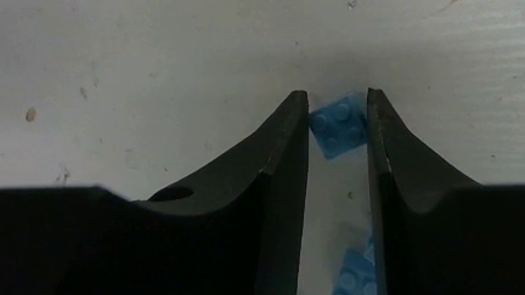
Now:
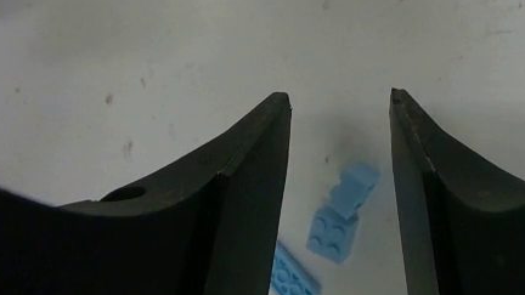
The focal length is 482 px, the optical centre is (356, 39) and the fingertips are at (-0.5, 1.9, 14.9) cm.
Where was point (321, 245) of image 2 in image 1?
out of view
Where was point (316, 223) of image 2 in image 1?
[344, 277]
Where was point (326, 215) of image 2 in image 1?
[356, 266]
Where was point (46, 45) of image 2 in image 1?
out of view
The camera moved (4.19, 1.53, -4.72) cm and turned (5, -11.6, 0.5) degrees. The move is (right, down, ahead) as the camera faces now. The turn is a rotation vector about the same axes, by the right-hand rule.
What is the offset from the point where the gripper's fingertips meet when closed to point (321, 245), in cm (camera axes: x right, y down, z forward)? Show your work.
Same point in image 1: out of view, so can't triangulate
Depth ≈ 18.9 cm
Right of the camera = (x − centre x) × depth ÷ focal length = (321 − 356) × 18.9 ÷ 482 = -1.4 cm
Down from the camera = (y − centre y) × depth ÷ focal length = (245 − 39) × 18.9 ÷ 482 = 8.1 cm
From the fingertips = (right, down, depth) − fingertips = (-1.4, 8.1, 18.9) − (-0.5, 1.9, 14.9) = (-0.9, 6.2, 4.0) cm
Between the fingers? no
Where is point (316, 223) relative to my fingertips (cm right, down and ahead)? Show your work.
Same point in image 1: (344, 277)
Lens distortion: small
Without the rotation = (344, 277) rotated by (-5, 11.6, -0.5) degrees = (447, 336)
Disparity in x = 447 − 316 = 131 px
Pixels from centre = 447 − 356 = 91 px
Depth = (focal length × move right − pixels from centre × move ahead) ÷ disparity = (482 × 4.19 − 91 × (-4.72)) ÷ 131 = (2019.58 − (-429.52)) ÷ 131 = 2449.1 ÷ 131 = 18.7 cm
Right of the camera = (x − centre x) × depth ÷ focal length = (316 − 356) × 18.7 ÷ 482 = -1.6 cm
Down from the camera = (y − centre y) × depth ÷ focal length = (223 − 39) × 18.7 ÷ 482 = 7.1 cm
From the fingertips = (right, down, depth) − fingertips = (-1.6, 7.1, 18.7) − (-0.5, 1.9, 14.9) = (-1.1, 5.2, 3.8) cm
Between the fingers? no
